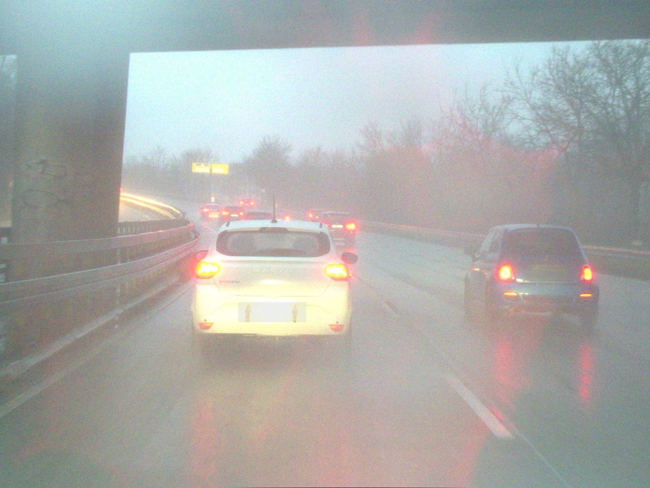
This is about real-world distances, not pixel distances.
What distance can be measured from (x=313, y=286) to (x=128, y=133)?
15414 mm

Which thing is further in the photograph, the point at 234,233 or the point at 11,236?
the point at 11,236

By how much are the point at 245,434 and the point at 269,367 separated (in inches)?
27.2

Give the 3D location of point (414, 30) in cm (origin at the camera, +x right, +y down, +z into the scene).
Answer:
(161, -378, 2482)

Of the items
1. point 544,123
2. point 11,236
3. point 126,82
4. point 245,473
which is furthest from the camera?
point 126,82

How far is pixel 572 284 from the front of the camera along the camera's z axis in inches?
751

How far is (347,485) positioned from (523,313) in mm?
6297

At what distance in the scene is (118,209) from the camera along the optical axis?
28402mm

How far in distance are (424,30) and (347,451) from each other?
12445 mm

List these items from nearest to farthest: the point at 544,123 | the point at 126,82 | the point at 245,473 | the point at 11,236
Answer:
the point at 245,473
the point at 544,123
the point at 11,236
the point at 126,82

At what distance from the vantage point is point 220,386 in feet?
44.4

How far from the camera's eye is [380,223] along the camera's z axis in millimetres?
13758

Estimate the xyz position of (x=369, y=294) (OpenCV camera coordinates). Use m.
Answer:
(0.43, 0.49, 13.67)

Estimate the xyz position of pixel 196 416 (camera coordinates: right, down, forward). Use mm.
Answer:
(-1252, 1657, 13522)

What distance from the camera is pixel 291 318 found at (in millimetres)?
13614

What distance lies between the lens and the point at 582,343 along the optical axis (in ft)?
62.5

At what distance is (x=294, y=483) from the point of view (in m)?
13.5

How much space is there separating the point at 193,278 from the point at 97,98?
10.6 metres

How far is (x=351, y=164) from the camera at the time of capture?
13.7 meters

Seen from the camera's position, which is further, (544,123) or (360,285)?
(544,123)

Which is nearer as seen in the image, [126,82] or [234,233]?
[234,233]

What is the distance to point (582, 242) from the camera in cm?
1915

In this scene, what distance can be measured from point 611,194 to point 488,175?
1728 mm
